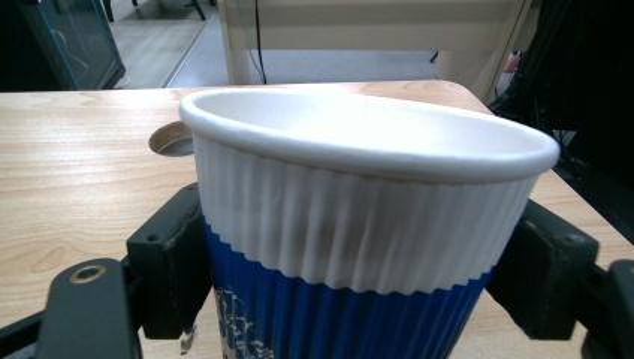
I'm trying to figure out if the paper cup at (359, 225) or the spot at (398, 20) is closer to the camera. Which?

The paper cup at (359, 225).

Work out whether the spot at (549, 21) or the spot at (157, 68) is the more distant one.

The spot at (157, 68).

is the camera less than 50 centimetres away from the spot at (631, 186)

No.

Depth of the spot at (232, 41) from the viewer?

128 centimetres.

